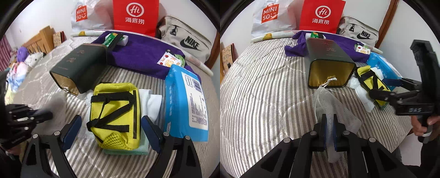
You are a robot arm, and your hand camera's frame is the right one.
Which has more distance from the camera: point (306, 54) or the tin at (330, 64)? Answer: Point (306, 54).
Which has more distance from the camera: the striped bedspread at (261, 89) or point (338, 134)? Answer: The striped bedspread at (261, 89).
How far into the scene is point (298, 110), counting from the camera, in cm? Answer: 12.3cm.
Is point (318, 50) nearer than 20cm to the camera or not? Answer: Yes.
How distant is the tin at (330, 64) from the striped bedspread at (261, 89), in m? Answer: 0.135m.
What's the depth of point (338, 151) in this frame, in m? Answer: 0.066m.
